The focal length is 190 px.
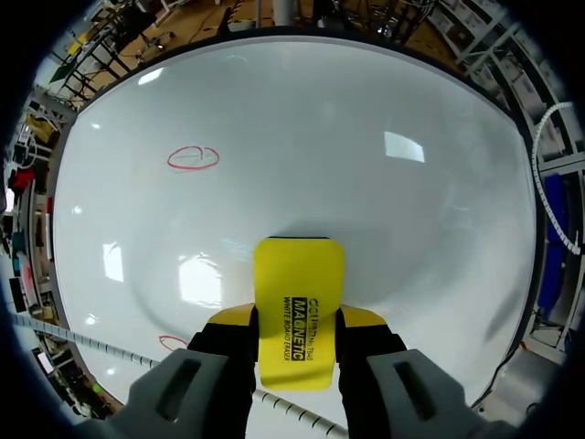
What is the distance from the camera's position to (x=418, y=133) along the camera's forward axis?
12.9 centimetres

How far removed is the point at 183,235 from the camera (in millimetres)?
128

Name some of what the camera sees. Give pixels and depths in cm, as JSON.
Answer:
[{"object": "eraser", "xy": [299, 302], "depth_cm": 9.2}]

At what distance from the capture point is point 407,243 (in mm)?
127

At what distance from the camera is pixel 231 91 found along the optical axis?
0.131 meters

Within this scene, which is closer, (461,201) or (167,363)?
(167,363)

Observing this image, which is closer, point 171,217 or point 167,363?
point 167,363

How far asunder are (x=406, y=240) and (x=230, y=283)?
0.132 metres

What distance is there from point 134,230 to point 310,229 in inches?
6.09

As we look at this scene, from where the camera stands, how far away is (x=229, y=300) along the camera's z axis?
0.126 metres

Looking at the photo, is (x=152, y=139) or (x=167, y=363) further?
(x=152, y=139)

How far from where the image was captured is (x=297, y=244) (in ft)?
0.317

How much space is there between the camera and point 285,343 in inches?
3.48

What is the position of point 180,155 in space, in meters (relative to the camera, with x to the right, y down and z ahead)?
(-0.095, -0.055, 0.130)

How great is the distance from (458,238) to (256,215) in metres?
0.172

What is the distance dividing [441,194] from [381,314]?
0.110 meters

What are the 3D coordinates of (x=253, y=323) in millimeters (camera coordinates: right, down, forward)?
(-21, 48, 83)

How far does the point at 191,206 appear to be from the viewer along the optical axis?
0.128 meters
